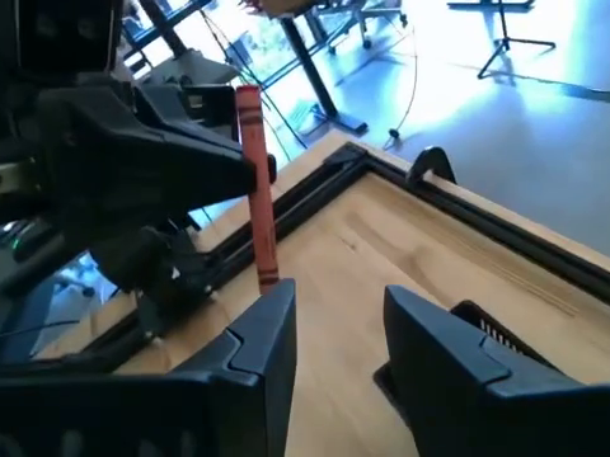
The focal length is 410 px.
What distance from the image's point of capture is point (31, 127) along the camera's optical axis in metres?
0.148

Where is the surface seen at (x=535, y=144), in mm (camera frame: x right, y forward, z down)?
(992, 1746, -363)

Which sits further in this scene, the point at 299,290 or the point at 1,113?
the point at 299,290

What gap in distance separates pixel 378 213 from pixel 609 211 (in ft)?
3.958

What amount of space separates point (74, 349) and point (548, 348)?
0.699 m

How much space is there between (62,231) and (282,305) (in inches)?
4.21

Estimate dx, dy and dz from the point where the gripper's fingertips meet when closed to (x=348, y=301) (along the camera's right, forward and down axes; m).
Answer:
(0.041, 0.394, 0.070)

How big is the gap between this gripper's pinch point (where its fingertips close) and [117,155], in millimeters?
105

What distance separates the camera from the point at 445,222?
515 millimetres

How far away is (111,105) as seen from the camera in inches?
6.19

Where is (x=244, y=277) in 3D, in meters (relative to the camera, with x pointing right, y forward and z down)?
(-0.091, 0.629, 0.074)

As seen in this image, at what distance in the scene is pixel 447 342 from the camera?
0.073m

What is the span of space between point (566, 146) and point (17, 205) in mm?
1934

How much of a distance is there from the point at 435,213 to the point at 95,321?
59.7cm

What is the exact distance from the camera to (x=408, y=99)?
2519 millimetres

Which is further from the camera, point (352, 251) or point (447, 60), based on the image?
point (447, 60)

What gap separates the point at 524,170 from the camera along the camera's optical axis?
1672 mm

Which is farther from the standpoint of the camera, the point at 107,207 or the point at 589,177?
the point at 589,177

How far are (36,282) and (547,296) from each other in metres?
0.987

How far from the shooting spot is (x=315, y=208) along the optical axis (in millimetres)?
656

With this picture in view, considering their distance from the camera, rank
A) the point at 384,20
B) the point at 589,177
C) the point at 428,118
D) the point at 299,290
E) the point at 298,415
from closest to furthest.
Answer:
the point at 298,415, the point at 299,290, the point at 589,177, the point at 428,118, the point at 384,20

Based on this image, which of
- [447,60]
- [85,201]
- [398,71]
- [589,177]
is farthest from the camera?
[398,71]

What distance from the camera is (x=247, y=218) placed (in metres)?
0.711

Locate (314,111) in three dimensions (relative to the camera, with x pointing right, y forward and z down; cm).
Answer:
(7.2, 299.0, -85.1)

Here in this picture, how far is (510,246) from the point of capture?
17.58 inches

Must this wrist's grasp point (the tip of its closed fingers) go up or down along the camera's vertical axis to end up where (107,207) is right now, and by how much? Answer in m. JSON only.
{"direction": "up", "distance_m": 0.027}

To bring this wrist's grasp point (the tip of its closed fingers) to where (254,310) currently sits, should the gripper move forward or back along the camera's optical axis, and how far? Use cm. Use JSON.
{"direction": "back", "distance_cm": 2.3}
